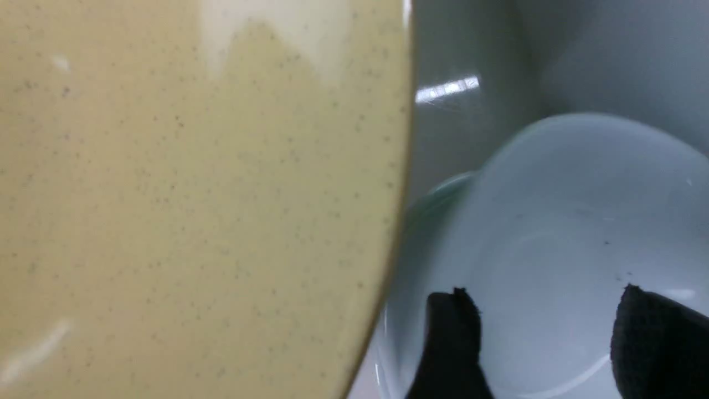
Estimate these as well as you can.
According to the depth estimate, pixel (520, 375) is 8.2 inches from the camera.
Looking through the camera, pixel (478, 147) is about 10.7 inches away.
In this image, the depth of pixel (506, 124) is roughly 10.7 inches.
